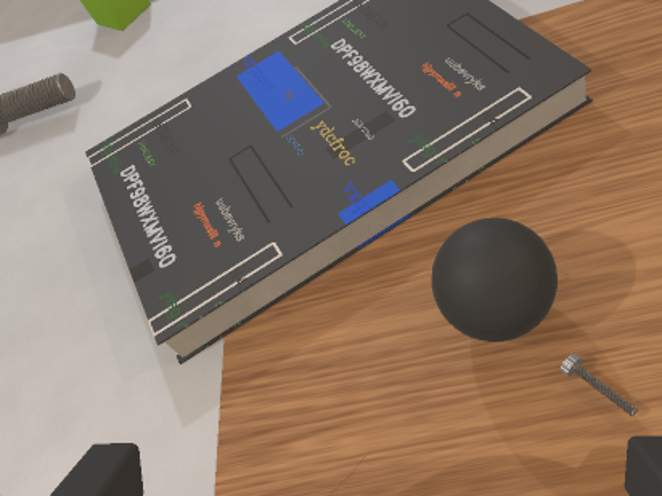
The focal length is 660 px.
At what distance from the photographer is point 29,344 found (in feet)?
0.96

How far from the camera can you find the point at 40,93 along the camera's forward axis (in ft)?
1.26

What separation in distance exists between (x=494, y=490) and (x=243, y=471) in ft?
0.27

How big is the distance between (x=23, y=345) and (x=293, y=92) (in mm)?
162

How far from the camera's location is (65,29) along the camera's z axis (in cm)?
45.8

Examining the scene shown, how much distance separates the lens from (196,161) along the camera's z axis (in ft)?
0.99

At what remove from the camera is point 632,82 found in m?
0.27

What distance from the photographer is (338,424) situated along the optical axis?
0.725ft

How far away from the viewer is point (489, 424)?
20.3cm

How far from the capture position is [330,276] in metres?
0.26

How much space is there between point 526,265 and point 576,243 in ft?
0.16

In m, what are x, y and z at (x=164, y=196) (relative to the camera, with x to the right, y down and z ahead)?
(-0.072, -0.022, 0.294)

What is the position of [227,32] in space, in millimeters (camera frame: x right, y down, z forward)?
(-59, -124, 390)

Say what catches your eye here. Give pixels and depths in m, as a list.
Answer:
- ball (494, 280): 0.191 m
- book (322, 146): 0.279 m
- bolt (576, 368): 0.199 m
